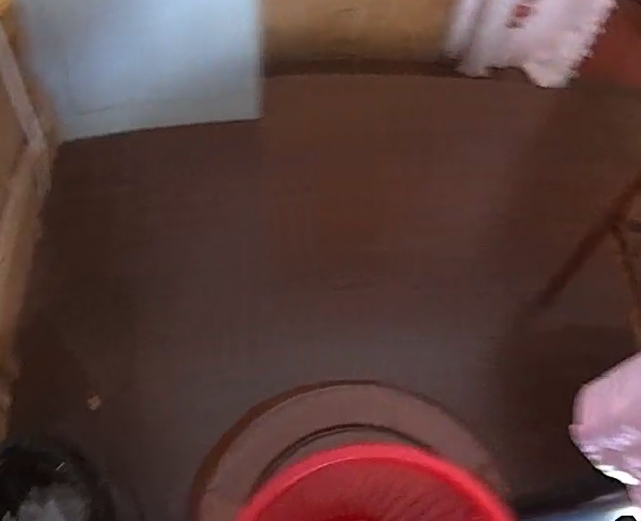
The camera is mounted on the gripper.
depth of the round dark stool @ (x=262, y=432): 21.0in
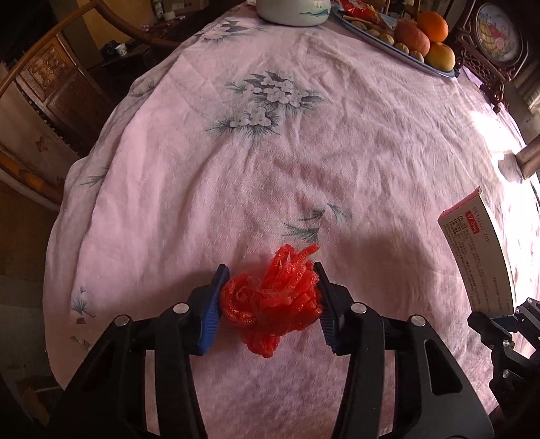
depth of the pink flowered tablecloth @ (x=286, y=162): 6.1in
